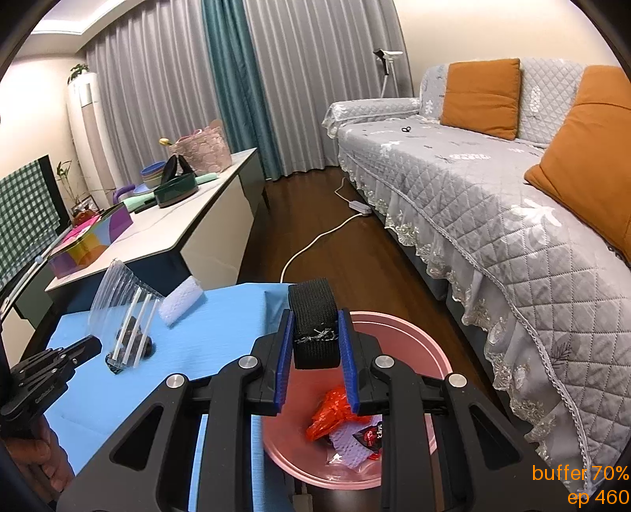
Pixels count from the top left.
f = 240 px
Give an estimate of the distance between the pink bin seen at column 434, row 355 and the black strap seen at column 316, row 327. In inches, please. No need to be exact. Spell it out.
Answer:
Nine inches.
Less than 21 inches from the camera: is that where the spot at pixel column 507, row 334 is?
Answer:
Yes.
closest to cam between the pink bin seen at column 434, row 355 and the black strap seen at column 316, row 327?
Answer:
The black strap.
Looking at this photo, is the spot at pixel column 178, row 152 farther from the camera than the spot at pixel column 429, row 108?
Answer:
No.
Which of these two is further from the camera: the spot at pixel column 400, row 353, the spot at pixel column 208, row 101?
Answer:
The spot at pixel column 208, row 101.
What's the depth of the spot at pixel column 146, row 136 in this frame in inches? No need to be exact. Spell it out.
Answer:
Sixty-five inches.
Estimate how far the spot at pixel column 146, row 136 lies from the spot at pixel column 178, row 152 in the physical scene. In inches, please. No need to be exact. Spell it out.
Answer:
Sixty-two inches.
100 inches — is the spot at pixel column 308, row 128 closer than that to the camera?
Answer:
Yes.
